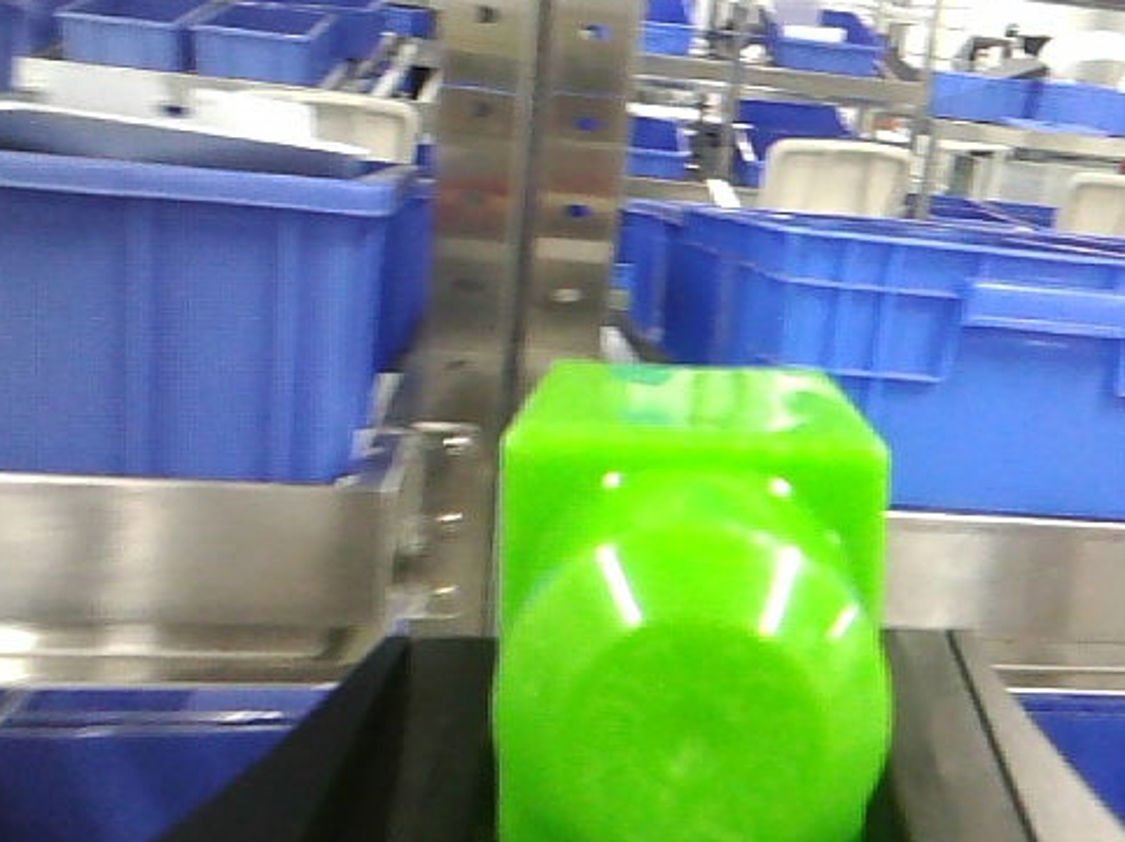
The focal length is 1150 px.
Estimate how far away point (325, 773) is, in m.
0.09
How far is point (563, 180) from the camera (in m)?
0.63
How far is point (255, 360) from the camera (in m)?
0.54
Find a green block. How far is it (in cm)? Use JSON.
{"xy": [689, 574], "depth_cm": 8.0}
